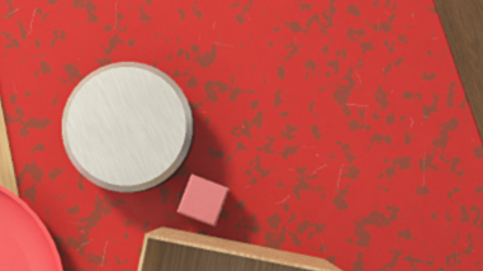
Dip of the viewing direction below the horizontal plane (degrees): 85°
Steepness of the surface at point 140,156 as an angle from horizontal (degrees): 0°
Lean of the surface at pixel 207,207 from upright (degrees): 90°
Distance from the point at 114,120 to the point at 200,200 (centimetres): 7.6 centimetres
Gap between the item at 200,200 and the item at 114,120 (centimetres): 0.9 centimetres
